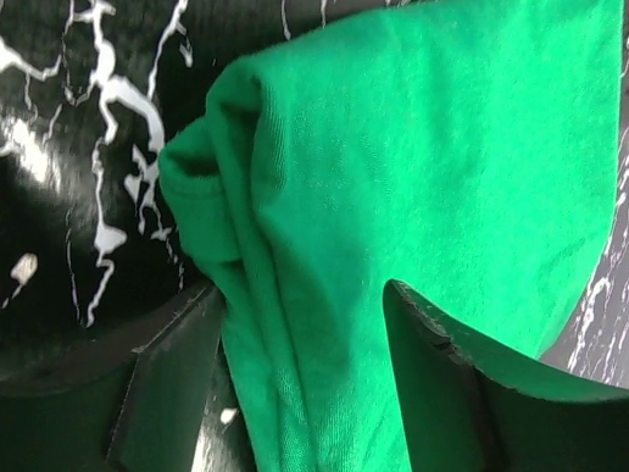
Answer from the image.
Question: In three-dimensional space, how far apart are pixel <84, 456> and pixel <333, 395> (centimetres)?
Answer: 8.6 cm or so.

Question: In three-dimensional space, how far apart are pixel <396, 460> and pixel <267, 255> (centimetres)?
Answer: 10.5 cm or so.

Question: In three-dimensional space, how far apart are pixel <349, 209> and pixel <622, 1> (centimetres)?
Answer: 17.4 cm or so.

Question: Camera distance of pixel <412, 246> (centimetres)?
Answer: Approximately 17.0 cm.

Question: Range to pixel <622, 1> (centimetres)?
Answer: Looks like 20.9 cm.

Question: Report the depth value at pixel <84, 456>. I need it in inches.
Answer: Its depth is about 2.6 in.

